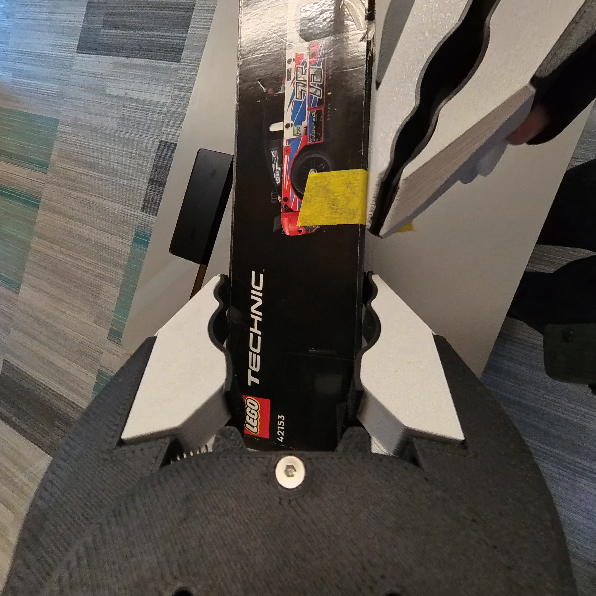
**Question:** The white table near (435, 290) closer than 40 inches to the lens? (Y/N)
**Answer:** Y

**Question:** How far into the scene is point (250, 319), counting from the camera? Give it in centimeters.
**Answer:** 12.9

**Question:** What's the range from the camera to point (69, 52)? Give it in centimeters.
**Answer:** 175.0

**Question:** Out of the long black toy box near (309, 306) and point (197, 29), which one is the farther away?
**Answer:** point (197, 29)

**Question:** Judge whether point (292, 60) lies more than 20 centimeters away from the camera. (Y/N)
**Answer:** N

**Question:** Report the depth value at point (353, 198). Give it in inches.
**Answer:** 4.5

